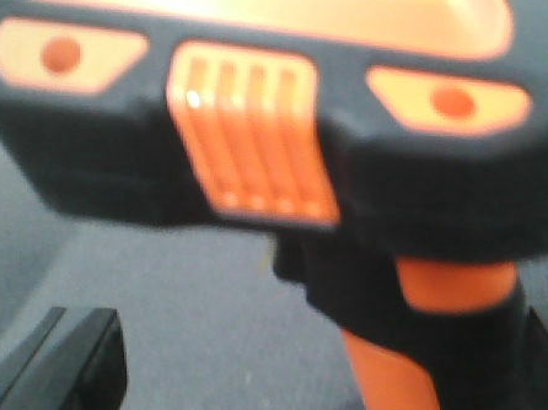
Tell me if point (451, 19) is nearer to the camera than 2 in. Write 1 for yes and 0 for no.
0
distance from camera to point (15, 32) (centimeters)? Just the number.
9.4
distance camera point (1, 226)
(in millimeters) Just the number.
418
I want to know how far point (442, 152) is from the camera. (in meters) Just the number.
0.085
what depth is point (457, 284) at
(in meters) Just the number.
0.119
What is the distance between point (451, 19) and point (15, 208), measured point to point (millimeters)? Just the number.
397
